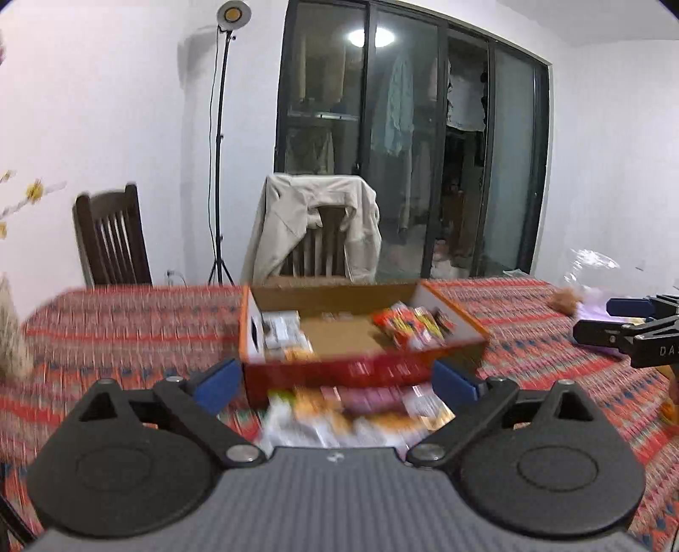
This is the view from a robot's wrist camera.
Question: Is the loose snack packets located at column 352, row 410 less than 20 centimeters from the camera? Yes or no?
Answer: No

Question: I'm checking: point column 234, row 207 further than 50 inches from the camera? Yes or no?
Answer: Yes

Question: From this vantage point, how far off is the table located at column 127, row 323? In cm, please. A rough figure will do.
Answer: Roughly 50 centimeters

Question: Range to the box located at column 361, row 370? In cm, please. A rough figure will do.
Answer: Roughly 36 centimeters

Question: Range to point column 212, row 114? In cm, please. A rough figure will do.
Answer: Roughly 157 centimeters

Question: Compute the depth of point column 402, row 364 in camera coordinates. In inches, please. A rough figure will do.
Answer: Roughly 15 inches

